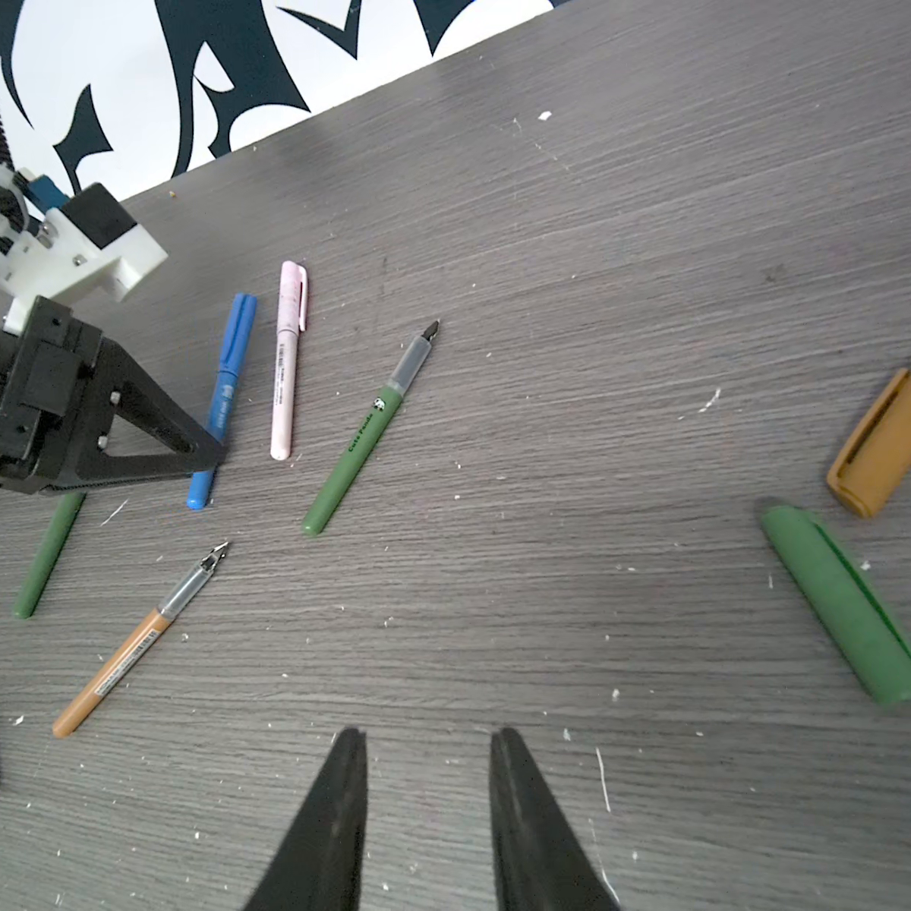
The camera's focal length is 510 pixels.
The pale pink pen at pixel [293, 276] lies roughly 310 millimeters from the fingertips.
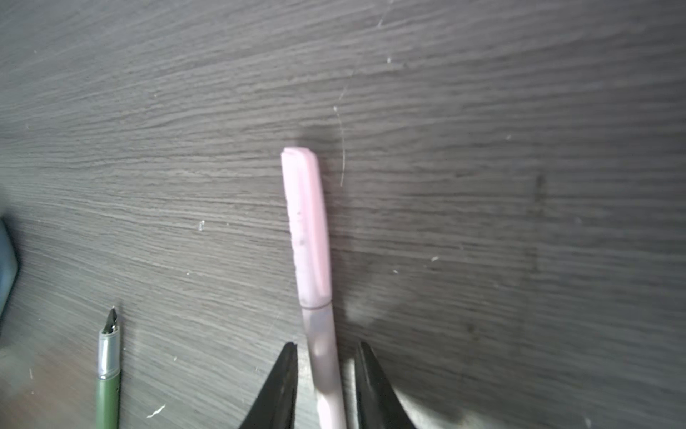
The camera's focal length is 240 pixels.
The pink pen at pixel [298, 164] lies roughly 69 millimeters from the fingertips.
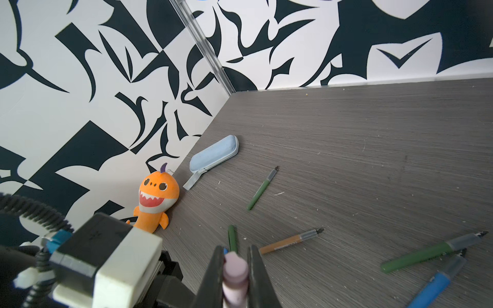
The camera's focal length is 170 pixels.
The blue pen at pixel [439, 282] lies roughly 278 millimeters from the fingertips.
